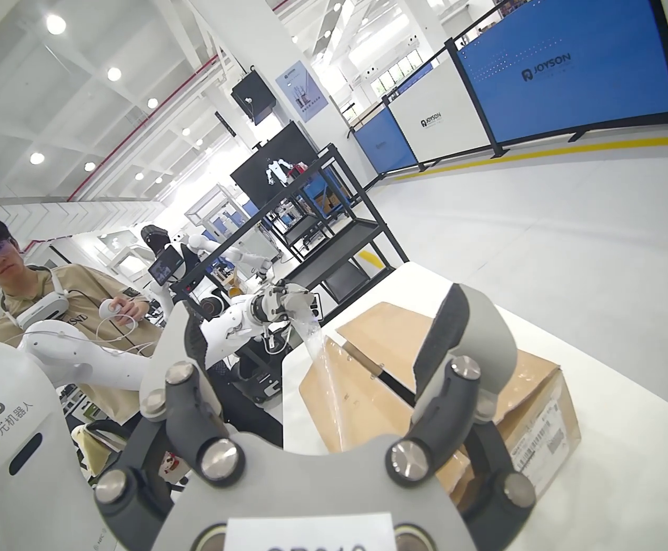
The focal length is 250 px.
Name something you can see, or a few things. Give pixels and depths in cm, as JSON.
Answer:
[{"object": "tape strip", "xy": [319, 341], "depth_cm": 42.1}]

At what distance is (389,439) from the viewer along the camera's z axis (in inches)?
2.39

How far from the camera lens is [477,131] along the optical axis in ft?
8.285

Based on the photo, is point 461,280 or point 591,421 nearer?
point 591,421

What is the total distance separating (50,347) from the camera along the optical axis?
44.1cm

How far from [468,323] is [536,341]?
1.495ft

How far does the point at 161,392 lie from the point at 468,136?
3325 millimetres

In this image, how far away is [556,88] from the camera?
1.741 meters

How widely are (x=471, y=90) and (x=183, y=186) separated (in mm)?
5250

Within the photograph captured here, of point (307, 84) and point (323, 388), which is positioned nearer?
point (323, 388)

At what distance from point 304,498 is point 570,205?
2014 mm

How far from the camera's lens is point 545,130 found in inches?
78.86

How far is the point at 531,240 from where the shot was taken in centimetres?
141.0

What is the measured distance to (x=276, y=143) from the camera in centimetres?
323.2

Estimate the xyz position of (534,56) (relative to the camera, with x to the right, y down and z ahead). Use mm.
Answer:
(1489, -1624, 1708)

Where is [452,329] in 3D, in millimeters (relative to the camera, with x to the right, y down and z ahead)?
(40, 19, 85)

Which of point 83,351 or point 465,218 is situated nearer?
point 83,351

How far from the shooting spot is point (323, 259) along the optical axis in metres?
1.077
